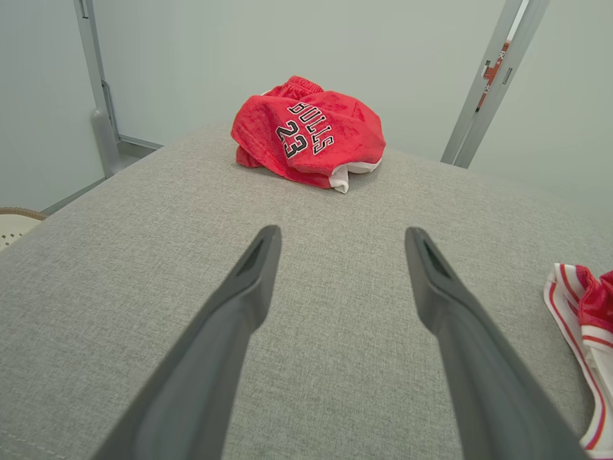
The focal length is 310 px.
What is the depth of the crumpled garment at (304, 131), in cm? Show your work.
Real span ~ 17.2 cm
Opposite edges: (239, 111), (382, 156)
Span in pixels = sqrt((382 - 239)**2 + (156 - 111)**2) = 150 px
Depth = focal length * real span / span in pixels = 310 * 17.2 / 150 = 35.5 cm
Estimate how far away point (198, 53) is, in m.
0.800
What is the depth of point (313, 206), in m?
0.331
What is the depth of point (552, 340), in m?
0.248
